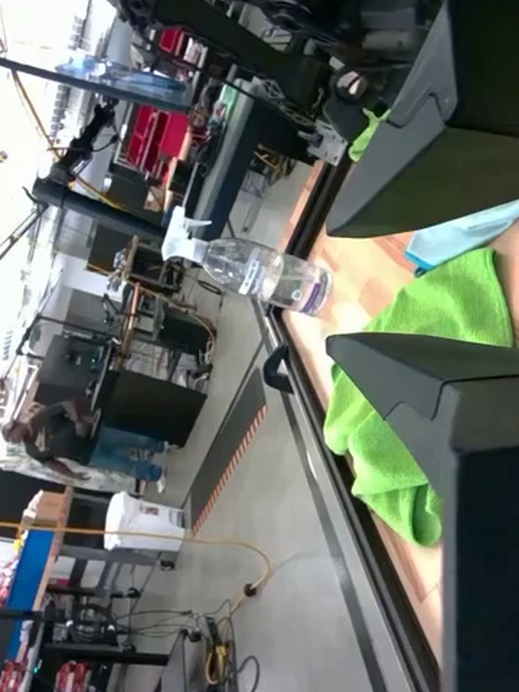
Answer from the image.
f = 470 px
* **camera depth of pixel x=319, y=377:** 0.66 m
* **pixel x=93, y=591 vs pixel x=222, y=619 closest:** Pixel x=222, y=619
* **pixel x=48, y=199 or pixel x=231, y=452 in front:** Pixel x=48, y=199
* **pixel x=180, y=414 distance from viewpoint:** 4.37 m
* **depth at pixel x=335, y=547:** 1.97 m
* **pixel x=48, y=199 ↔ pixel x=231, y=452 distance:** 2.52 m
